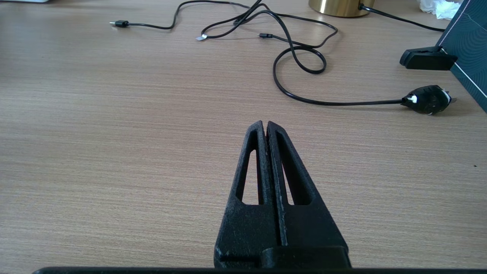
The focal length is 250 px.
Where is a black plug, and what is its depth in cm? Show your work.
Pixel: (428, 99)
Edge pixels: (423, 86), (432, 114)
Span in the image = sqrt((432 - 423)**2 + (114 - 86)**2) = 29 px
Real span ~ 3.2 cm
Depth = focal length * real span / span in the image = 250 * 3.2 / 29 = 27.6 cm
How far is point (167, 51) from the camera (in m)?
0.363
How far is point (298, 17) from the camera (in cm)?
43.7
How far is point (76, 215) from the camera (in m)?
0.193
